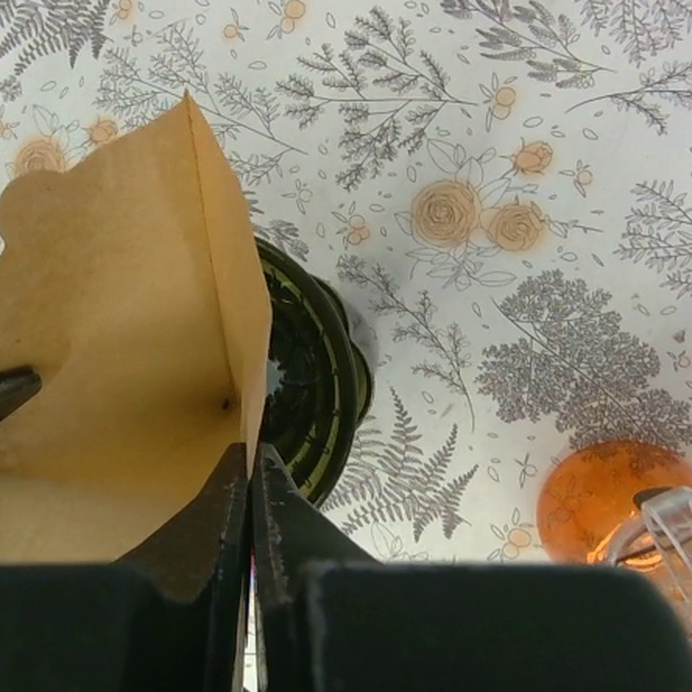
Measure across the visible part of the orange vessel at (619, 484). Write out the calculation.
Real size: about 8.6 cm
Opposite edges: (538, 531), (675, 453)
Size in the image = sqrt((675 - 538)^2 + (531 - 453)^2) = 158 px
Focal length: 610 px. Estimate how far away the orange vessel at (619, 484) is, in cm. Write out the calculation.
Distance from the camera = focal length * real size / size in the image = 610 * 8.6 / 158 = 33.2 cm
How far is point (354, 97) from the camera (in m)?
0.369
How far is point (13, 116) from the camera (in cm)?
43.4
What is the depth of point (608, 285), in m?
0.340
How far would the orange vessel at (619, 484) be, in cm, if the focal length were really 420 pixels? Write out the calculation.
Distance from the camera = focal length * real size / size in the image = 420 * 8.6 / 158 = 22.9 cm
